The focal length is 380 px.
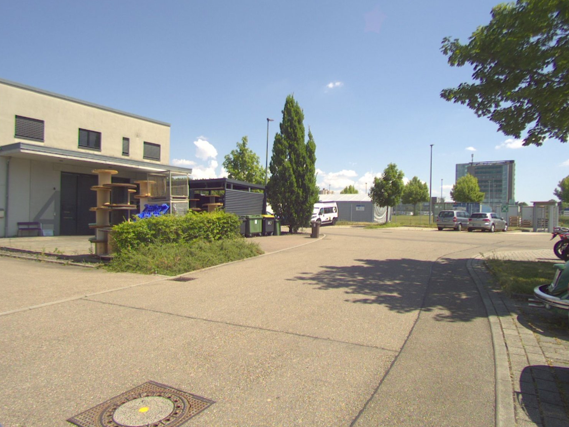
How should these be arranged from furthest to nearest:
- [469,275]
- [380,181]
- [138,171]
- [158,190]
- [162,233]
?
1. [380,181]
2. [138,171]
3. [158,190]
4. [162,233]
5. [469,275]

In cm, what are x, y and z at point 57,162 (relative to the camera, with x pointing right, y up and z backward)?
(-1416, 310, -2348)

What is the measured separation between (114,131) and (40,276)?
21.2m

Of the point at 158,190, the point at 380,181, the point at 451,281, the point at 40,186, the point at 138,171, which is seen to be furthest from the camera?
the point at 380,181

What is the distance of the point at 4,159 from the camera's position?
72.9 feet

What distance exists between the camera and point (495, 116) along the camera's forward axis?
10.5 metres

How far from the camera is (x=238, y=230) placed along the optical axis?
14.3m

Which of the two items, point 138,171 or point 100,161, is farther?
point 138,171

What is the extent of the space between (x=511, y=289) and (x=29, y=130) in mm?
26658

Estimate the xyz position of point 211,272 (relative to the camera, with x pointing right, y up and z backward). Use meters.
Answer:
(-1.90, -1.50, -9.92)

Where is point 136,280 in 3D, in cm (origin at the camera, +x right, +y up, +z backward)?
(-349, -152, -889)

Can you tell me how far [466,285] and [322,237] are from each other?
639 inches

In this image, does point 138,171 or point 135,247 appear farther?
point 138,171

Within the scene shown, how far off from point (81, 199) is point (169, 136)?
29.9ft

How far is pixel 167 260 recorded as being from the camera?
9.75 m

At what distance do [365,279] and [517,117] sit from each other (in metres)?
5.68

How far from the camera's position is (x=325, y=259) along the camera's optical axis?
12682 millimetres

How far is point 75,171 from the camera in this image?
25.7 m

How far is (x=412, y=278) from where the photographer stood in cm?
887

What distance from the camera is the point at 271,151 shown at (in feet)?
87.7

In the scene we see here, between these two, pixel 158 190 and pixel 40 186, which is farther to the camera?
pixel 40 186

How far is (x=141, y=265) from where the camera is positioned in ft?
32.2

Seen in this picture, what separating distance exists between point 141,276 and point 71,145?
806 inches
